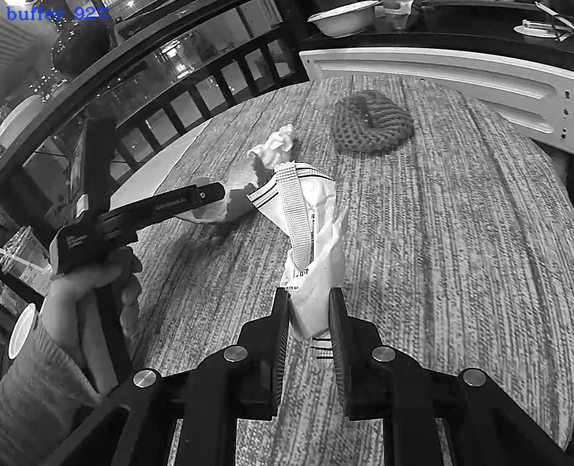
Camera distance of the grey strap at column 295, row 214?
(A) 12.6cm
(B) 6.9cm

A

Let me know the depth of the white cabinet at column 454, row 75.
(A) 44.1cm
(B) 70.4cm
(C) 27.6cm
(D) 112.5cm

A

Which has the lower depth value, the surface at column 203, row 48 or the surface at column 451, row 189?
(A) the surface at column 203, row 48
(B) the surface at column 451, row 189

B

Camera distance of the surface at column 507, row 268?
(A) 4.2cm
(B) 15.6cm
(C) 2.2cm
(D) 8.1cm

B

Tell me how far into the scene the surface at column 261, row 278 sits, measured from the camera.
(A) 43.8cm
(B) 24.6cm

B

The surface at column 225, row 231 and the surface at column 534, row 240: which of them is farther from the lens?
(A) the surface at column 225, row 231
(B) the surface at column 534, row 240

A

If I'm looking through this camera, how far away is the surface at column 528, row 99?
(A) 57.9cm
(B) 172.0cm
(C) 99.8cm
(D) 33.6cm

D

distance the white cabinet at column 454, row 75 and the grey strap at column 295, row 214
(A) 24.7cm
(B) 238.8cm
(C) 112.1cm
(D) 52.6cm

D

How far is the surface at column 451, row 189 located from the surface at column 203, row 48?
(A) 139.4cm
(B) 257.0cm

A

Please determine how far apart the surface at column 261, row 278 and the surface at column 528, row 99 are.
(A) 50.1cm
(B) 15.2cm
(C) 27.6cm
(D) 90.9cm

A

